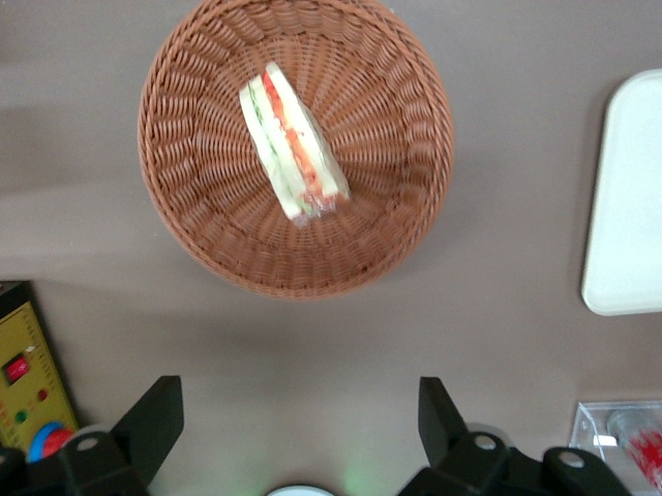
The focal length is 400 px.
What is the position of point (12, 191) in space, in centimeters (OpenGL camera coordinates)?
(-36.0, 6.9, -44.7)

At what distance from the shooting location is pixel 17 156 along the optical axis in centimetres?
43.2

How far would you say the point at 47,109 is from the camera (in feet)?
1.353

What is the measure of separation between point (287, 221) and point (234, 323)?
0.524 ft

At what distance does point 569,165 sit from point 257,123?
32.6cm

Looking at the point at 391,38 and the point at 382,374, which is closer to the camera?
the point at 391,38

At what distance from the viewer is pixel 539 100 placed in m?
0.399

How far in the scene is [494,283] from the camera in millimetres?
478

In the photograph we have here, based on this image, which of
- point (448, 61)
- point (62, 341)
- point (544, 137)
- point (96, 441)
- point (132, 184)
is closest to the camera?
point (96, 441)

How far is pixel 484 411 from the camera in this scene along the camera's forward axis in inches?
21.76

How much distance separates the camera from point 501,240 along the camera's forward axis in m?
0.457

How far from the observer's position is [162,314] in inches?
19.86

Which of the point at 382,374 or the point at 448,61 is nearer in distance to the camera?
the point at 448,61

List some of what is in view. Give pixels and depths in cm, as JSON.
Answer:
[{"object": "round reddish-brown wicker basket", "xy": [198, 228], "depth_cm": 42.2}, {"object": "sandwich", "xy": [294, 148], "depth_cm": 32.9}, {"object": "cream-beige tray", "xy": [627, 207], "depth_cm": 43.7}, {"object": "yellow panel", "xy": [27, 388], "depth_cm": 47.8}]

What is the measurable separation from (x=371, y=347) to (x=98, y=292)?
349mm

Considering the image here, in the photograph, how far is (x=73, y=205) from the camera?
0.452m

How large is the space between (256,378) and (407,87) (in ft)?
1.325

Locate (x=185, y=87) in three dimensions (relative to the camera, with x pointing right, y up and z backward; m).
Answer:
(-0.139, 0.156, -0.375)
